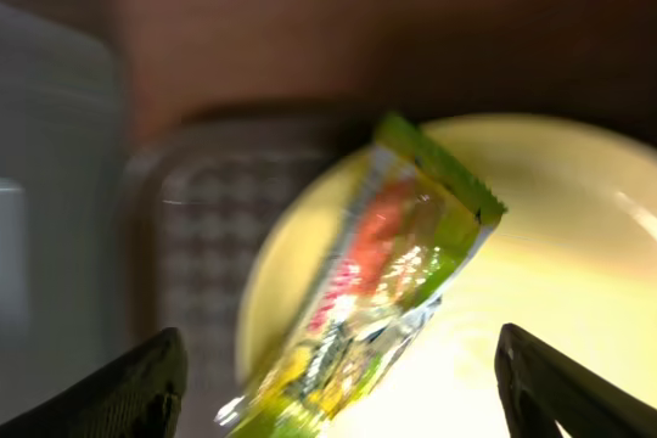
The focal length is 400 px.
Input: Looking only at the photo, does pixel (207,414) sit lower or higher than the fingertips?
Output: lower
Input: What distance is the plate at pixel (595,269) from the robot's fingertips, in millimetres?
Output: 109 mm
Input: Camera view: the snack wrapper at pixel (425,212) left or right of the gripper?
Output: right
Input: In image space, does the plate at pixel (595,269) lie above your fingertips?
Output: yes
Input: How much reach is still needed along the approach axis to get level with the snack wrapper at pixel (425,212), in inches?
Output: 2.3 in
